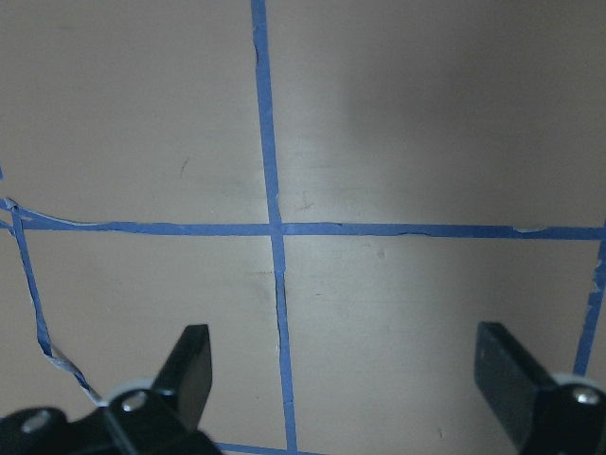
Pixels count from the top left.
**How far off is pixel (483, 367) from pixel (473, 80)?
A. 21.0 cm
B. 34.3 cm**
A

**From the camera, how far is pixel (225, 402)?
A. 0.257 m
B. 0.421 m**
B

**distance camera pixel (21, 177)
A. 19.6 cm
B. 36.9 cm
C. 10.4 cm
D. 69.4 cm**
B

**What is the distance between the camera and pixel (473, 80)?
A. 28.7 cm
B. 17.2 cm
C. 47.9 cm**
A

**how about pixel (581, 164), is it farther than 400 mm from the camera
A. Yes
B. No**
B

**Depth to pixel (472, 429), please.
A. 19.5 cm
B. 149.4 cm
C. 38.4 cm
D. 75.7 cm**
C

